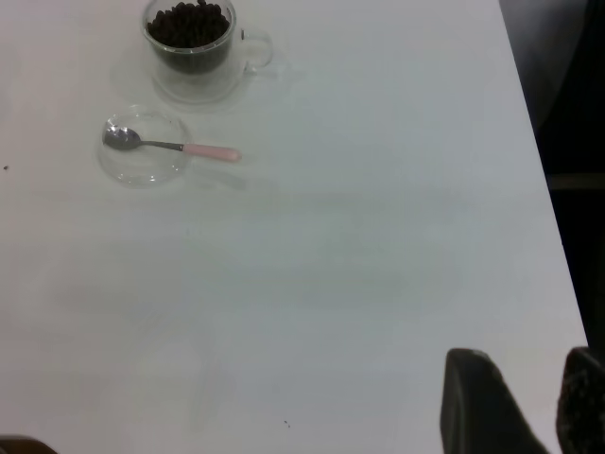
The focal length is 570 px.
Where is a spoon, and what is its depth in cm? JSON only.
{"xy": [118, 137], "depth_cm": 55.3}
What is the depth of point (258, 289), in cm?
48.6
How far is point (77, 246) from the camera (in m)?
0.50
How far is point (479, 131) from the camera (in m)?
0.57
